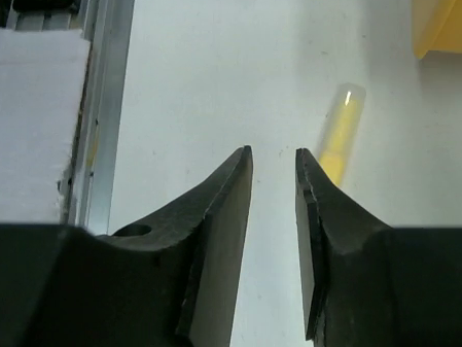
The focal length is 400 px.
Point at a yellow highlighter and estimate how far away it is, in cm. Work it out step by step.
Pixel: (348, 107)
Edges: (326, 129), (354, 137)
Span in pixels = √((354 - 326)² + (137 - 129)²) = 29 px
Physical span ≈ 2.7 cm
Distance = focal length · physical span / span in pixels = 400 · 2.7 / 29 = 37.2 cm
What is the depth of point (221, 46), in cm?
41.5
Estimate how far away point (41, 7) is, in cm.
43.3
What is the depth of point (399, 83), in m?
0.40
